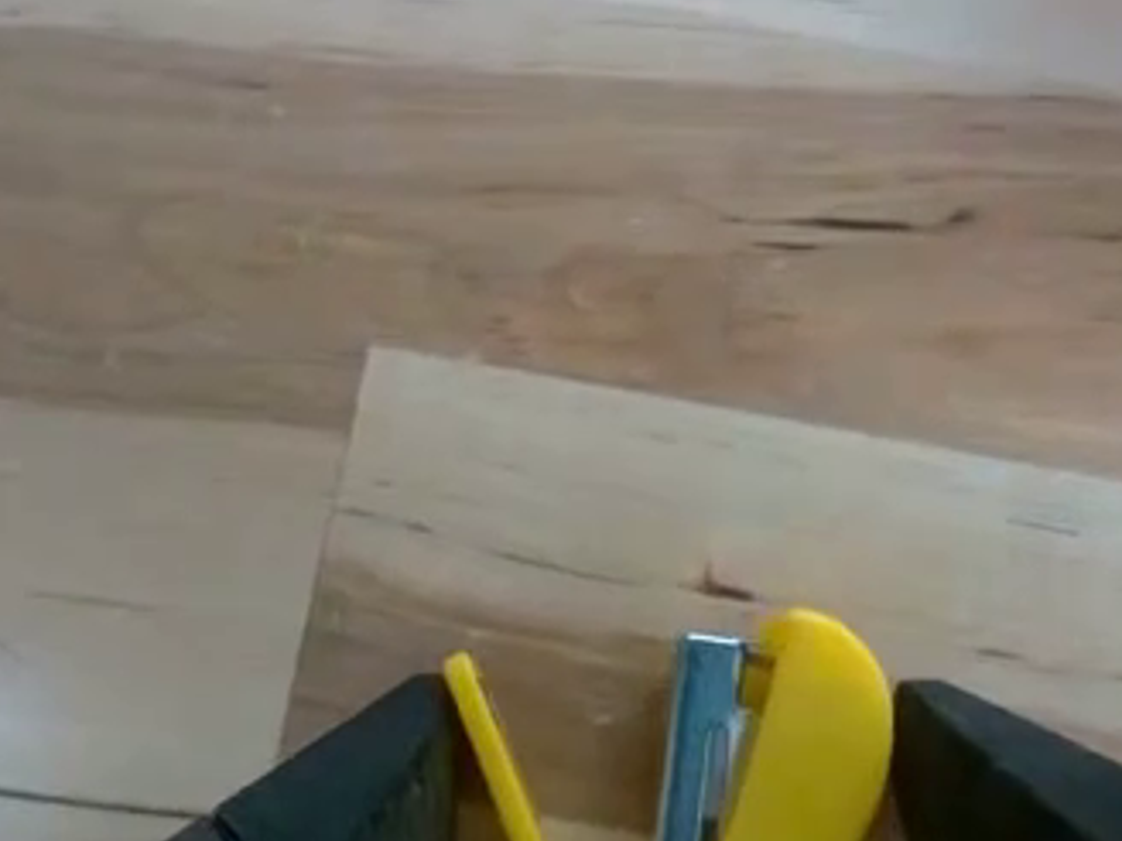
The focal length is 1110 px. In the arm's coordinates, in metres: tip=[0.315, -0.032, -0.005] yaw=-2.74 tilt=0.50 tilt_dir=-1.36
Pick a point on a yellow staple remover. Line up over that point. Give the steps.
Yellow staple remover: pixel (778, 818)
Where the gripper would land: (679, 729)
Offset right in the picture: about 0.006 m
Offset up in the picture: about -0.008 m
Picture right, in the arm's axes = (cos(yaw), sin(yaw)) = (cos(-2.74), sin(-2.74)) = (-0.920, -0.391)
Picture up, in the arm's axes = (-sin(yaw), cos(yaw)) = (0.391, -0.920)
Move = offset right * picture right + offset up * picture up = 0.006 * (-0.920, -0.391) + (-0.008) * (0.391, -0.920) = (-0.009, 0.005) m
New position = tip + move = (0.315, -0.032) + (-0.009, 0.005) = (0.306, -0.027) m
Distance to move = sqrt((-0.009)^2 + 0.005^2) = 0.010 m
Lined up to begin with (within 0.02 m)? 0.010 < 0.02, so yes
